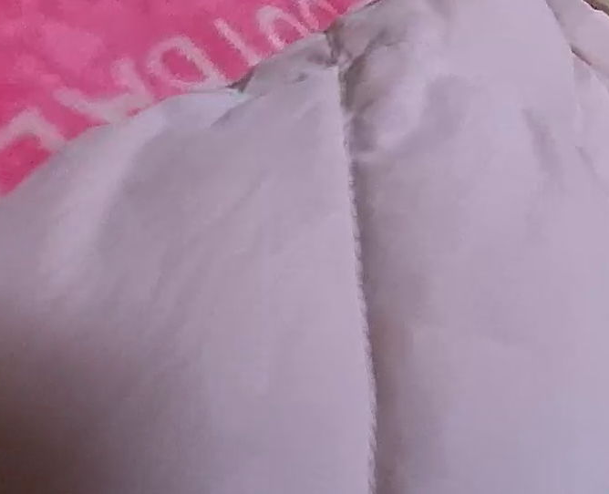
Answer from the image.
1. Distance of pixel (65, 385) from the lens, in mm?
72 mm
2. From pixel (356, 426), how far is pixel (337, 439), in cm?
0.4 cm
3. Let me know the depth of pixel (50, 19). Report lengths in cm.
16.9 cm
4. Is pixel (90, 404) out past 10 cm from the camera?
no
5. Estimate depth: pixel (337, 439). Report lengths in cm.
7.4 cm
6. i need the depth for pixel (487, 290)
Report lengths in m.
0.087 m
